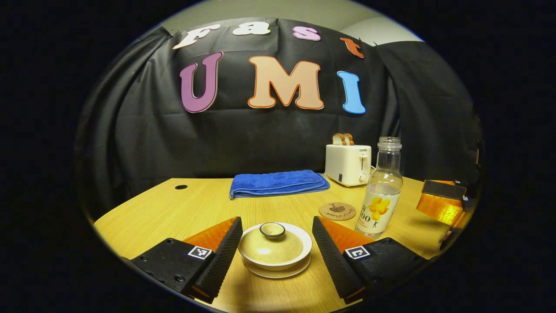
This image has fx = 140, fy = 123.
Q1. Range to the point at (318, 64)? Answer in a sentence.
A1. The distance between the lens and the point at (318, 64) is 54.6 cm.

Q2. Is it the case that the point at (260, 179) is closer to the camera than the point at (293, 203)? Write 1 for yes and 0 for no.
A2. 0

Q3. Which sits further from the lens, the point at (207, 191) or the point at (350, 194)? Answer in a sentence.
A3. Given the point at (350, 194) and the point at (207, 191), the farther one from the lens is the point at (207, 191).

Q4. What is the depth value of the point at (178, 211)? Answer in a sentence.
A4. The point at (178, 211) sits 27.1 cm from the camera.

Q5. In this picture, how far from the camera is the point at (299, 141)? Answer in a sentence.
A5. The image puts the point at (299, 141) at a depth of 61.4 cm.

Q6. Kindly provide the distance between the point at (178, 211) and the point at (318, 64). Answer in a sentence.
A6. Taking depth into account, the point at (178, 211) and the point at (318, 64) are 90.5 cm apart.

